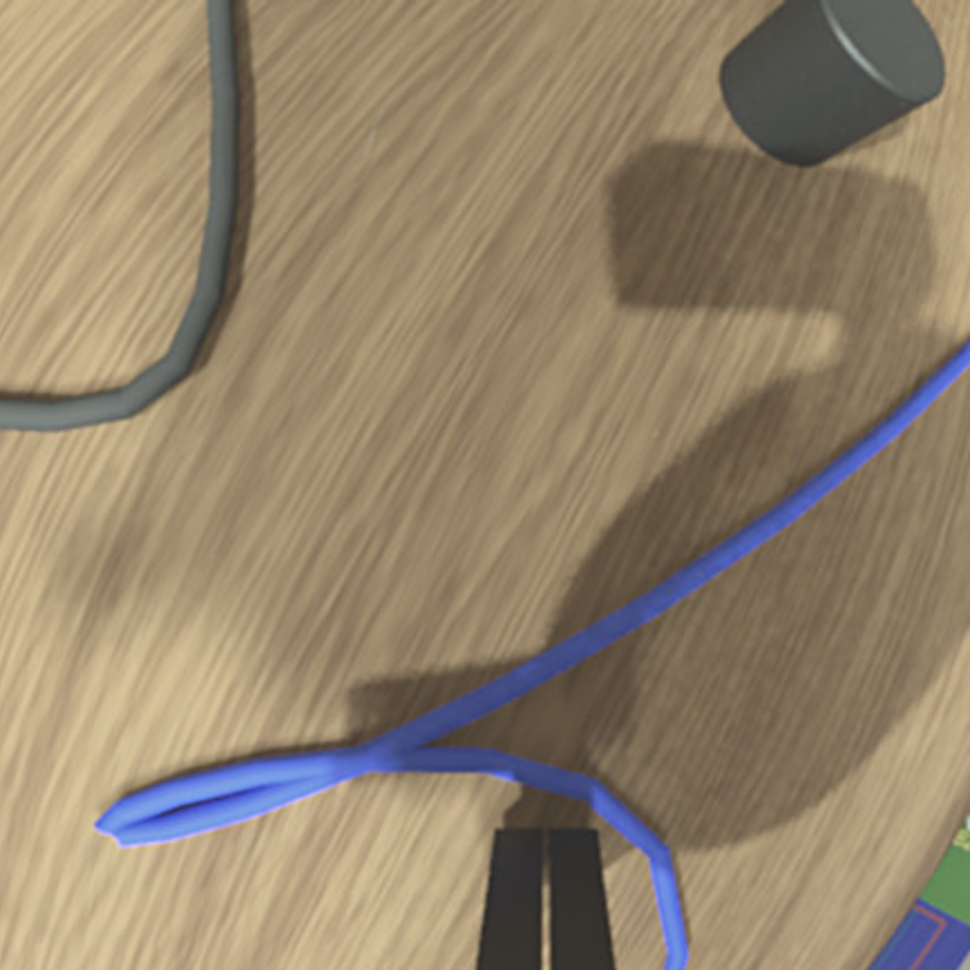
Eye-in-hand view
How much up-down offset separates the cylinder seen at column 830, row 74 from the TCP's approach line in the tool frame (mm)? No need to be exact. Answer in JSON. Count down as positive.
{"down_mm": -148}
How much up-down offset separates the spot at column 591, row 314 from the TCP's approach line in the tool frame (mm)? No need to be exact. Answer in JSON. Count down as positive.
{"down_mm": -100}
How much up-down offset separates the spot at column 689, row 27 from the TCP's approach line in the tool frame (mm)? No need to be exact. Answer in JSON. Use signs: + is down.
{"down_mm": -174}
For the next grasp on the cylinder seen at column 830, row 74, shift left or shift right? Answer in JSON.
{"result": "right"}
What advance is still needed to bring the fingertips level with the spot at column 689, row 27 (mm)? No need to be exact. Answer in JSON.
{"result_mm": 30}
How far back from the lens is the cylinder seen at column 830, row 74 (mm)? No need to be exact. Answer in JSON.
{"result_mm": 108}
